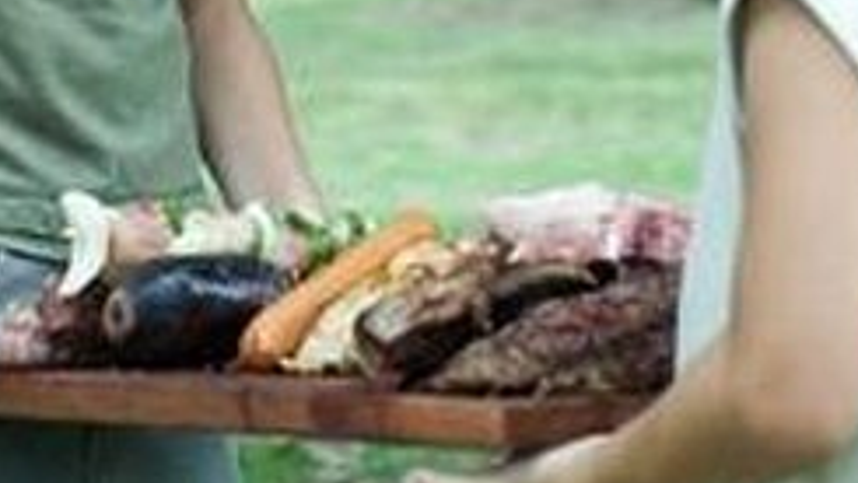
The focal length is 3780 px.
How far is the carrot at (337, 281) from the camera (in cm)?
231.6
